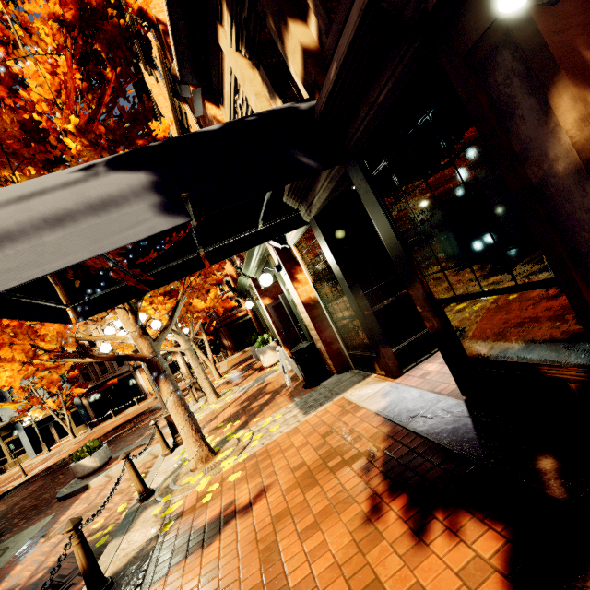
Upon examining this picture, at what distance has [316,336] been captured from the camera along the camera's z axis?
6.64 meters

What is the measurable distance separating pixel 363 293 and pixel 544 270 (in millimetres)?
2926

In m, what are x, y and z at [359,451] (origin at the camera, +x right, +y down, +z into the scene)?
(0.75, 1.81, 3.41)

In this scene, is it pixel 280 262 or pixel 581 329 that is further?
pixel 280 262

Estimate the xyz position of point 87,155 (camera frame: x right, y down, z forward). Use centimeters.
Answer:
(-290, -195, 411)

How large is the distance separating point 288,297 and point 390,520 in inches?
235

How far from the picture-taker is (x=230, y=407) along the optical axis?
28.1ft

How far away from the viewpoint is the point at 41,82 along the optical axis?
461 cm

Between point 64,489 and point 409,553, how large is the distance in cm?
1076

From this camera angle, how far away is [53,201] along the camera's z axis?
253 centimetres

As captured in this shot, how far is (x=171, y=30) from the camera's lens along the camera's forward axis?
5.34m

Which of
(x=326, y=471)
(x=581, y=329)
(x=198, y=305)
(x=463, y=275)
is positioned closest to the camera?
(x=581, y=329)

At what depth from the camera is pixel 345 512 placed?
2.63m

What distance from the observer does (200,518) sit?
144 inches

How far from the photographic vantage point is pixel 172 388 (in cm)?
533

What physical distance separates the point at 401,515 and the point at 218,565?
5.91 feet

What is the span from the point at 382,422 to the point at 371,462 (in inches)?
29.0

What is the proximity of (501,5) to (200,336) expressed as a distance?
16739mm

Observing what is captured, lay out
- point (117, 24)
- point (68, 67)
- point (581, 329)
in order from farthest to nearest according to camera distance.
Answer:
1. point (117, 24)
2. point (68, 67)
3. point (581, 329)

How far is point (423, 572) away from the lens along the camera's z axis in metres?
1.84

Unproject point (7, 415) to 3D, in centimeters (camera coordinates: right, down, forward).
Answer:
(-2677, 1121, 2750)

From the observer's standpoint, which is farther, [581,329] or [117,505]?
[117,505]

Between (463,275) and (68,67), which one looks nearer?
(463,275)
